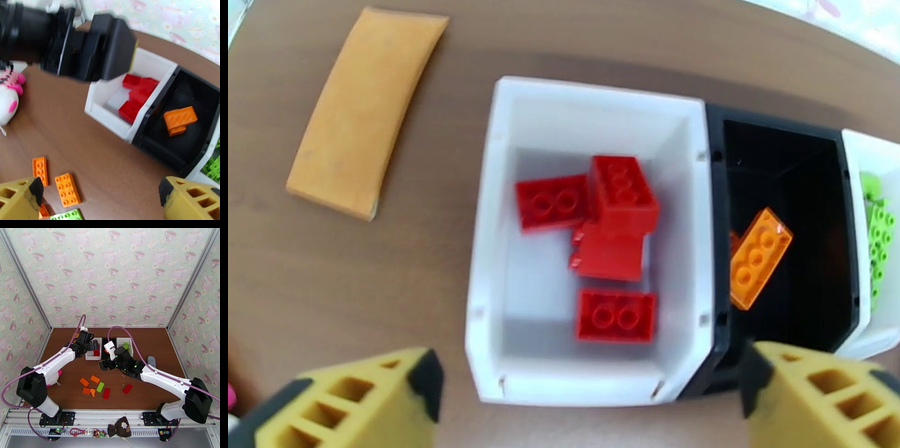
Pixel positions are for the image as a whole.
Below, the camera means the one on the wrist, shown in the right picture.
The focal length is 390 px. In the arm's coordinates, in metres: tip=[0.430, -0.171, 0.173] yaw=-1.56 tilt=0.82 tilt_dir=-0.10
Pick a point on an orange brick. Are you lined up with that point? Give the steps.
Orange brick: at (760, 256)
Going straight down, the gripper lands at: (554, 340)
Offset right in the picture ~ 0.135 m
Offset up in the picture ~ 0.050 m
Picture right, in the arm's axes = (cos(yaw), sin(yaw)) = (cos(-1.56), sin(-1.56)) = (0.011, -1.000)
Picture up, in the arm's axes = (-sin(yaw), cos(yaw)) = (1.000, 0.011)
Move = offset right * picture right + offset up * picture up = 0.135 * (0.011, -1.000) + 0.050 * (1.000, 0.011) = (0.051, -0.134) m
New position = tip + move = (0.430, -0.171) + (0.051, -0.134) = (0.481, -0.305) m
Length of the move = sqrt(0.051**2 + (-0.134)**2) = 0.143 m
Lined up (within 0.02 m)? 0.143 >= 0.02, so no
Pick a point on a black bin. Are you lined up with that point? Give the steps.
Black bin: at (774, 128)
Going straight down, the gripper lands at: (554, 340)
Offset right in the picture ~ 0.130 m
Offset up in the picture ~ 0.124 m
Picture right, in the arm's axes = (cos(yaw), sin(yaw)) = (cos(-1.56), sin(-1.56)) = (0.011, -1.000)
Picture up, in the arm's axes = (-sin(yaw), cos(yaw)) = (1.000, 0.011)
Move = offset right * picture right + offset up * picture up = 0.130 * (0.011, -1.000) + 0.124 * (1.000, 0.011) = (0.125, -0.129) m
New position = tip + move = (0.430, -0.171) + (0.125, -0.129) = (0.555, -0.300) m
Length of the move = sqrt(0.125**2 + (-0.129)**2) = 0.180 m
Lined up (within 0.02 m)? 0.180 >= 0.02, so no
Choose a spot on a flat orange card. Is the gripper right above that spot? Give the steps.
Flat orange card: at (367, 110)
Going straight down, the gripper lands at: (554, 340)
Offset right in the picture ~ -0.146 m
Offset up in the picture ~ 0.153 m
Picture right, in the arm's axes = (cos(yaw), sin(yaw)) = (cos(-1.56), sin(-1.56)) = (0.011, -1.000)
Picture up, in the arm's axes = (-sin(yaw), cos(yaw)) = (1.000, 0.011)
Move = offset right * picture right + offset up * picture up = -0.146 * (0.011, -1.000) + 0.153 * (1.000, 0.011) = (0.151, 0.148) m
New position = tip + move = (0.430, -0.171) + (0.151, 0.148) = (0.581, -0.023) m
Length of the move = sqrt(0.151**2 + 0.148**2) = 0.211 m
Lined up (within 0.02 m)? 0.211 >= 0.02, so no
